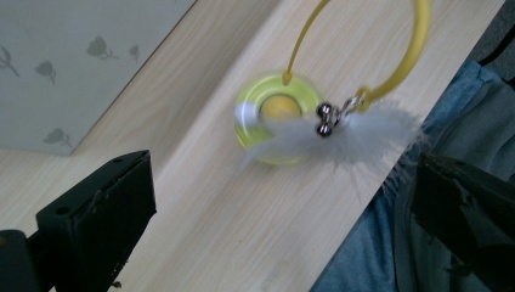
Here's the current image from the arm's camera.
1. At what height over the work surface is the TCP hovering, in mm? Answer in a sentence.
The fingertips are 172 mm off the work surface.
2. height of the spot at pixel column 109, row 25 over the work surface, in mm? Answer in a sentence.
Measured up from the work surface, the spot at pixel column 109, row 25 is at 79 mm.
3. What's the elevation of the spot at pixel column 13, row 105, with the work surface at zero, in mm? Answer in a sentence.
Measured up from the work surface, the spot at pixel column 13, row 105 is at 98 mm.
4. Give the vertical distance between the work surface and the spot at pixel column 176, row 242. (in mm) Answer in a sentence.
Measured up from the work surface, the spot at pixel column 176, row 242 is at 0 mm.
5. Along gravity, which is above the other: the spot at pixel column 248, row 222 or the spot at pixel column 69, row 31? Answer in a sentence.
The one that's higher is the spot at pixel column 69, row 31.
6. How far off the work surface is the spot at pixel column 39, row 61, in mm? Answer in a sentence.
The spot at pixel column 39, row 61 is 106 mm above the work surface.
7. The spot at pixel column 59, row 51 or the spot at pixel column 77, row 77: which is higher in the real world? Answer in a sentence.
Of the spot at pixel column 59, row 51 and the spot at pixel column 77, row 77, the spot at pixel column 59, row 51 is higher.
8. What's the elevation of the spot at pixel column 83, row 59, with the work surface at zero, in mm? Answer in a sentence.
Relative to the work surface, the height of the spot at pixel column 83, row 59 is 76 mm.
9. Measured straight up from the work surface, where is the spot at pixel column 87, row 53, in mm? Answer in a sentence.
The spot at pixel column 87, row 53 is 78 mm above the work surface.
